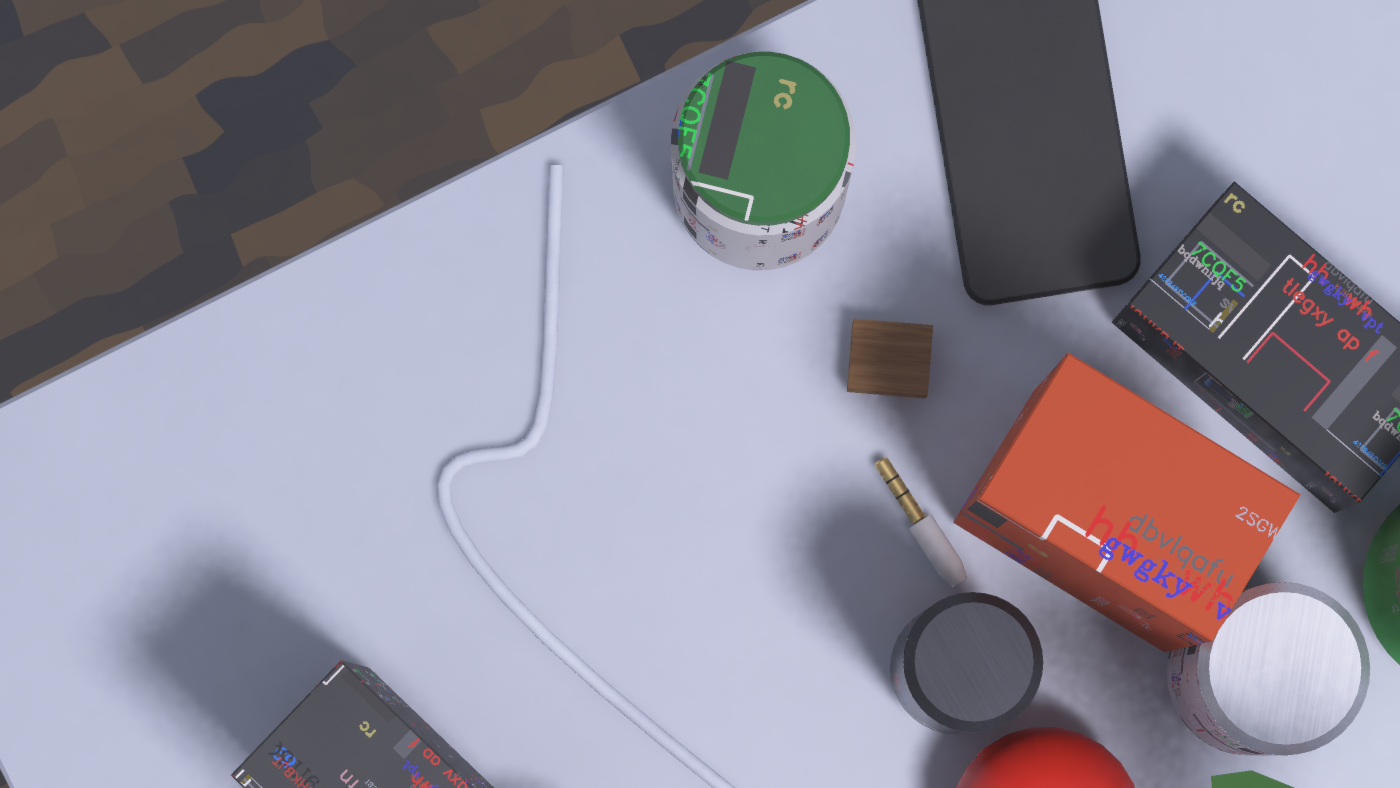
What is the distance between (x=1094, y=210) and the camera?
1.835m

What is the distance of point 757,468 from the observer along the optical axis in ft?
6.020

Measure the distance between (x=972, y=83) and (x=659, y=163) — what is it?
133 mm

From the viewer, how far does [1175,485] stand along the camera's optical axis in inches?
65.28

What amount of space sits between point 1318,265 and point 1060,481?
0.177 meters

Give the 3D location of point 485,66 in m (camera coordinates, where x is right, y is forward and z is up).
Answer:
(-0.128, 2.680, 0.196)

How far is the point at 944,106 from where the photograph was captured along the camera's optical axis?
6.032 ft

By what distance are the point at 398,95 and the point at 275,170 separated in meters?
0.086

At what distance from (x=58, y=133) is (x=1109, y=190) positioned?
39.70 inches

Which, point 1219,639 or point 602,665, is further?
point 602,665

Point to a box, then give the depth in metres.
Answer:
(1126, 508), 1.657 metres

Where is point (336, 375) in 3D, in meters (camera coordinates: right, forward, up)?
(-0.149, 1.838, 0.008)

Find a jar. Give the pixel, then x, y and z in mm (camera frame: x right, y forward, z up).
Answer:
(761, 159), at (23, 1694, 89)

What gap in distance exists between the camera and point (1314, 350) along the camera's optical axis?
69.50 inches

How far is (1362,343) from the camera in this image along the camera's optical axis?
5.792 feet

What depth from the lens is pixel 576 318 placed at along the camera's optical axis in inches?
72.44

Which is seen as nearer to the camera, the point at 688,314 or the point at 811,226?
the point at 811,226

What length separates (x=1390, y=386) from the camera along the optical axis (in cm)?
176.4
